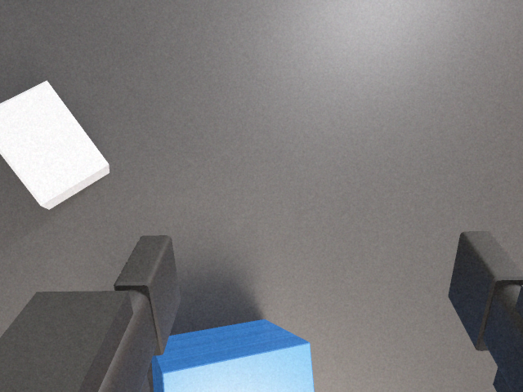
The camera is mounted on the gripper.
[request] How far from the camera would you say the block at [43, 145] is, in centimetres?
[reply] 18.0 centimetres.
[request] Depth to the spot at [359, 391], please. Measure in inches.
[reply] 9.5 inches.
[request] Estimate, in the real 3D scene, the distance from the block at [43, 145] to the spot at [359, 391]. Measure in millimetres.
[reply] 204 millimetres.
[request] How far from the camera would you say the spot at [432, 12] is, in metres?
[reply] 0.286 metres.
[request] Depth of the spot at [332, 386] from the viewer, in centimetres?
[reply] 23.7 centimetres.
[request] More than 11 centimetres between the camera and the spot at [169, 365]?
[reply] Yes.
